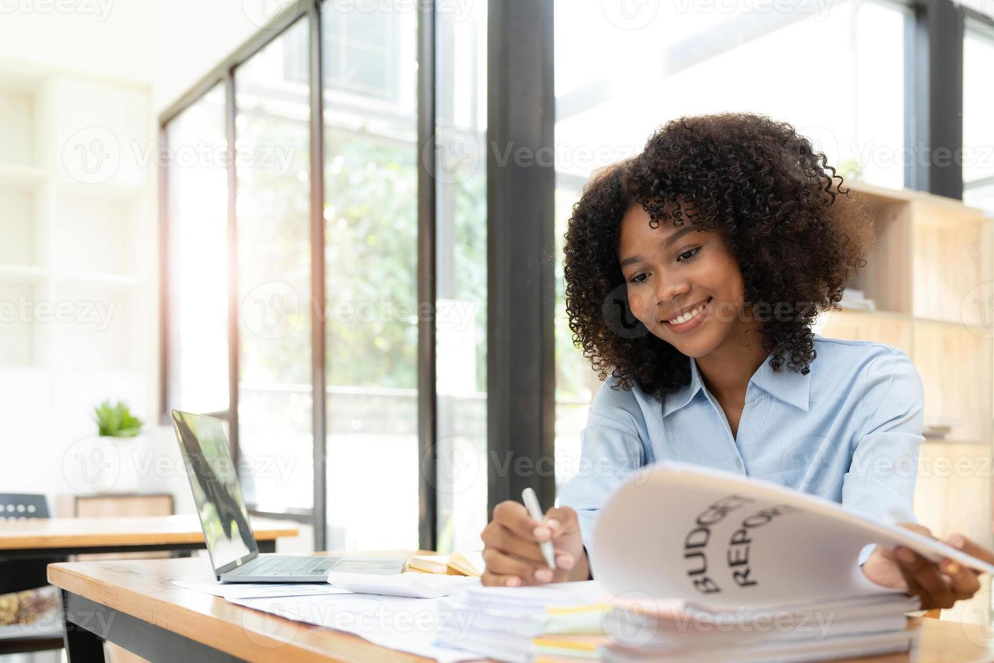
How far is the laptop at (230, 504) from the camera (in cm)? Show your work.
Edge pixels: (171, 410), (387, 574)
Real span ≈ 37.5 cm
Span in pixels = sqrt((387 - 171)^2 + (574 - 410)^2) = 271 px
Focal length ≈ 920 px
Distance from the camera = focal length * real span / span in pixels = 920 * 37.5 / 271 = 127.3 cm
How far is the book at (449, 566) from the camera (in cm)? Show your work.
Edge pixels: (406, 565), (483, 565)
Real span ≈ 10.7 cm
Span in pixels = 483 - 406 = 77 px
Distance from the camera = focal length * real span / span in pixels = 920 * 10.7 / 77 = 127.8 cm
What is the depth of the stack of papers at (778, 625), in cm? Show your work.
Edge pixels: (602, 649), (911, 637)
Real span ≈ 21.5 cm
Span in pixels = sqrt((911 - 602)^2 + (649 - 637)^2) = 309 px
Distance from the camera = focal length * real span / span in pixels = 920 * 21.5 / 309 = 64.0 cm
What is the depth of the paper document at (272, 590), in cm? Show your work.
Edge pixels: (177, 586), (349, 591)
Real span ≈ 20.5 cm
Span in pixels = sqrt((349 - 177)^2 + (591 - 586)^2) = 172 px
Distance from the camera = focal length * real span / span in pixels = 920 * 20.5 / 172 = 109.7 cm
